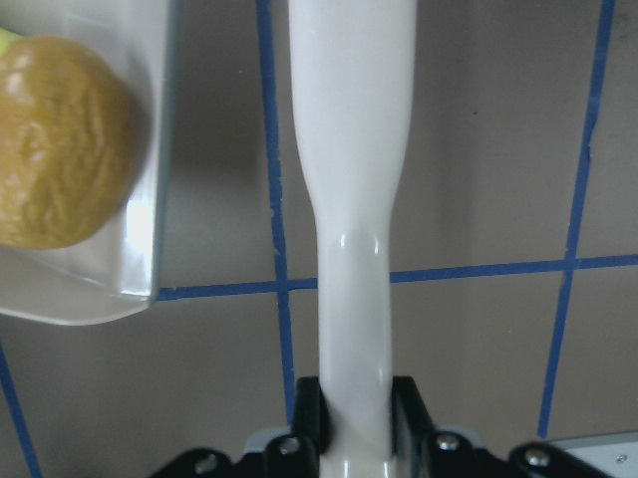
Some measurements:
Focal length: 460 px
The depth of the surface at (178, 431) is 42.1 centimeters.
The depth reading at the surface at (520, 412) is 44.4 centimeters.
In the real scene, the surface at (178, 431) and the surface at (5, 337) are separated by 16.7 centimeters, point to point.
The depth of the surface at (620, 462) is 47.0 centimeters.
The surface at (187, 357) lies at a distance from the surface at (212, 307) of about 5.3 centimeters.
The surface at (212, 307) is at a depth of 38.3 centimeters.
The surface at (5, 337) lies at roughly 37.7 centimeters from the camera.
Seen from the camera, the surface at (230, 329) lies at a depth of 39.1 centimeters.
